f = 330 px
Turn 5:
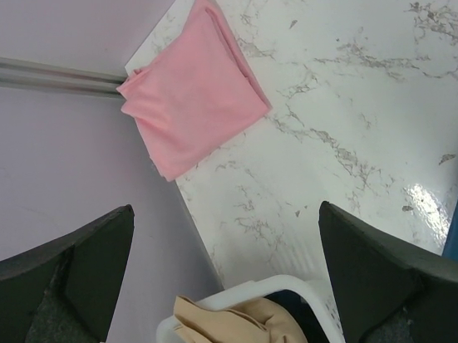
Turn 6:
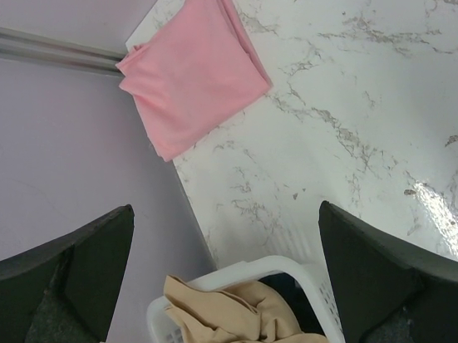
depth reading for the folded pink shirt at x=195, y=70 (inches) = 17.7
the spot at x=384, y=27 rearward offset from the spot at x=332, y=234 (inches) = 7.6
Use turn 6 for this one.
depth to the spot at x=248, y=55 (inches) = 16.0
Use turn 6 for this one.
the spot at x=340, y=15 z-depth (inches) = 13.7
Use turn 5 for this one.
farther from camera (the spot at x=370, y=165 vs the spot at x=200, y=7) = spot at x=200, y=7
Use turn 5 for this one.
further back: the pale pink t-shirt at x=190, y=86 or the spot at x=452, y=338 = pale pink t-shirt at x=190, y=86
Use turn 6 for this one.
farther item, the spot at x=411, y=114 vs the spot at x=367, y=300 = spot at x=411, y=114
